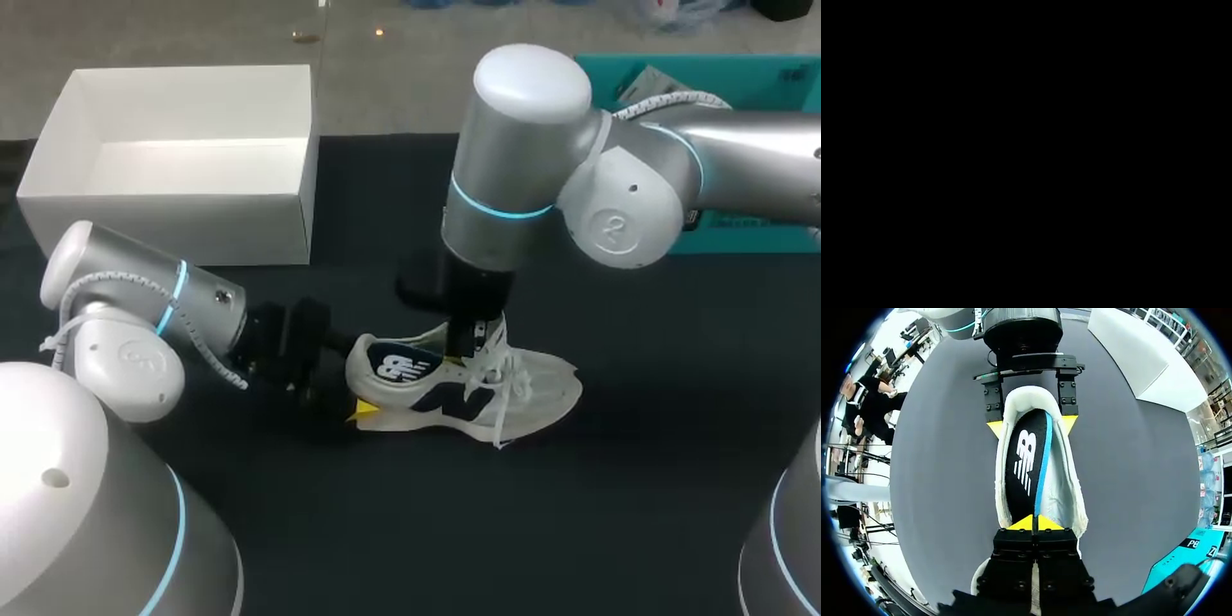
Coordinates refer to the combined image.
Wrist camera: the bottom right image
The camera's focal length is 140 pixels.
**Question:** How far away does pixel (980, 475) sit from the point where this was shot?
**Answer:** Somewhere near 20 cm.

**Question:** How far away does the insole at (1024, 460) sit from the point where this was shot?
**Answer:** Somewhere near 12 cm.

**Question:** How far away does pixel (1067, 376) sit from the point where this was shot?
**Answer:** Somewhere near 13 cm.

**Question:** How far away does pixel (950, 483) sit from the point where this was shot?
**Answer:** Somewhere near 20 cm.

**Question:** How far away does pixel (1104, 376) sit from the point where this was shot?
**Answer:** Somewhere near 23 cm.

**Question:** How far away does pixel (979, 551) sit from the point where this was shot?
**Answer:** Somewhere near 19 cm.

